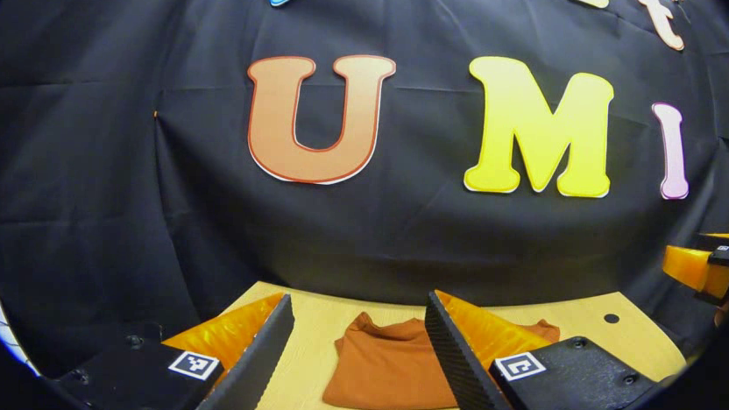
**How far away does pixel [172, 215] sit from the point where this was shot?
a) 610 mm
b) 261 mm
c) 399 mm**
a

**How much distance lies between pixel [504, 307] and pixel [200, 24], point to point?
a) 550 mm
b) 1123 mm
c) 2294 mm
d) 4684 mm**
b

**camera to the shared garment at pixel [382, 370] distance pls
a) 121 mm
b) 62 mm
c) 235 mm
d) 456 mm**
d

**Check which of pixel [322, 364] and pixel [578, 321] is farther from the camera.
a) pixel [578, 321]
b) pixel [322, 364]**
a

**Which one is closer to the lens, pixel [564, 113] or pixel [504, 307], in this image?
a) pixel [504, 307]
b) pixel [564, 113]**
b

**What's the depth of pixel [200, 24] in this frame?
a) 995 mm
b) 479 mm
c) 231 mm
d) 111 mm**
b

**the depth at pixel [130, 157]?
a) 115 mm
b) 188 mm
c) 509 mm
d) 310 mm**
c

